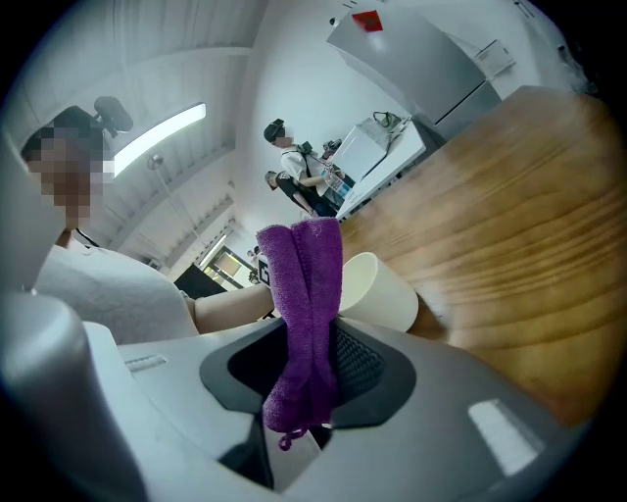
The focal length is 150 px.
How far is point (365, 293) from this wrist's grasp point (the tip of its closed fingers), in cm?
7.1

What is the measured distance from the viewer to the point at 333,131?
4.936ft

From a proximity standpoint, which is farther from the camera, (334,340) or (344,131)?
(344,131)

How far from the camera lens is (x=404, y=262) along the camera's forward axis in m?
0.238

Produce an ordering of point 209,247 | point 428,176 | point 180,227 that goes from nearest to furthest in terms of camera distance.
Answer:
point 428,176 < point 180,227 < point 209,247

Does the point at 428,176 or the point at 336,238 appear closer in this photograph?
the point at 336,238

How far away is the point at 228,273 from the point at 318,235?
4812mm

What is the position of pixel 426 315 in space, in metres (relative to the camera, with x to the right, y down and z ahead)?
(0.141, 0.084, 0.147)

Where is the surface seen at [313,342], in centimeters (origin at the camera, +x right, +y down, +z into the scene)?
(0.1, 6.8, 9.5)

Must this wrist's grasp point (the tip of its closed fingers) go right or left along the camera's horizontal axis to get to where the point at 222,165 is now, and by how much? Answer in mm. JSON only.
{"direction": "left", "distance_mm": 1840}

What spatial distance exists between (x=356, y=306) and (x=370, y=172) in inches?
39.23

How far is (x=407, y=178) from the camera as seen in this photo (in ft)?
1.371

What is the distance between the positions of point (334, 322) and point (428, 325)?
5.28 inches

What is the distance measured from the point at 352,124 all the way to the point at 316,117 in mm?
444

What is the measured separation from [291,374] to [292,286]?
69 mm

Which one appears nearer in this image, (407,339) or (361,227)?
(407,339)

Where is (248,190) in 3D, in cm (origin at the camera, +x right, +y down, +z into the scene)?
(-146.0, -130.4, 312.3)

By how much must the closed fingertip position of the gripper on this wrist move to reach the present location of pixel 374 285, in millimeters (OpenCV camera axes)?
(71, -14, 36)

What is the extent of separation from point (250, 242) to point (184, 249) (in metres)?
1.916

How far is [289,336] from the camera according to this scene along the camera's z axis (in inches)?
3.74

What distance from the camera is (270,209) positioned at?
3245mm

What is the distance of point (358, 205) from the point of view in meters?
0.729

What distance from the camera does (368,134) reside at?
0.730 m

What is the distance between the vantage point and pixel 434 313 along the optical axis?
0.457 ft

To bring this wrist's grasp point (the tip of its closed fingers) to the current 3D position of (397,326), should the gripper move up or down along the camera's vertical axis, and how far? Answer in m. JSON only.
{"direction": "down", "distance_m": 0.042}

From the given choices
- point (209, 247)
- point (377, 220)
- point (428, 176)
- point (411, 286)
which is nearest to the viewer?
point (411, 286)

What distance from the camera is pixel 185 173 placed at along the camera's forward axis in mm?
1822
